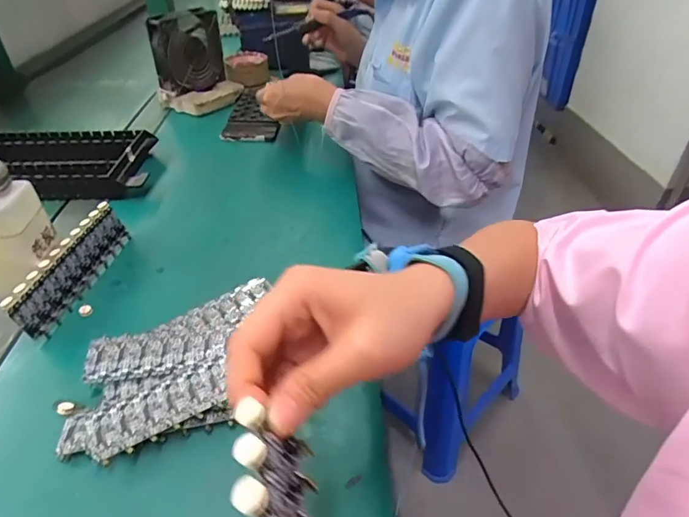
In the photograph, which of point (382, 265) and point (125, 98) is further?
point (125, 98)

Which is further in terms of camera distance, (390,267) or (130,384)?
(130,384)

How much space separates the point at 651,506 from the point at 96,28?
1371 millimetres

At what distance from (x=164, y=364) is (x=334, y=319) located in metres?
0.19

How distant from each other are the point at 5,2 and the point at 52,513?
1732mm

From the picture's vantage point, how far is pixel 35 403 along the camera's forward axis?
0.33 metres

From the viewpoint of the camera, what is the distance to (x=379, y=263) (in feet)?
0.89

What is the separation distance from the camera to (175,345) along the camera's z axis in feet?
1.13

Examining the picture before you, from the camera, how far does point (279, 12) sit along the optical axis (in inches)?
34.76

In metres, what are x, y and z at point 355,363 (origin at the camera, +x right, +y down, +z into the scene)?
(0.005, 0.046, 0.195)

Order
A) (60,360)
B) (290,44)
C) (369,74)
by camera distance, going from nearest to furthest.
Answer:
1. (60,360)
2. (369,74)
3. (290,44)

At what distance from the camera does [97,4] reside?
1.39 meters

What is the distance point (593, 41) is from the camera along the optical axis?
7.629 feet

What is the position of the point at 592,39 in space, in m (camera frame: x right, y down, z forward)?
(1.286, -1.133, 2.326)

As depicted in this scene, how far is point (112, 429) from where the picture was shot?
0.984ft

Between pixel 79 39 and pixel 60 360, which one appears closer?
pixel 60 360

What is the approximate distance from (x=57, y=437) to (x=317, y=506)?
0.622 feet

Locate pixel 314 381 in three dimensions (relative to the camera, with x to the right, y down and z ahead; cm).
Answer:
(-1.3, 5.4, 19.4)

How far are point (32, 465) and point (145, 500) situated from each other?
8.4 centimetres

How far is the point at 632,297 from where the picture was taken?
261mm

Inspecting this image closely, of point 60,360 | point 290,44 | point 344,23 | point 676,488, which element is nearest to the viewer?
point 676,488

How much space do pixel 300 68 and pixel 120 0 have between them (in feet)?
2.64

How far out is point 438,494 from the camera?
99.1 cm
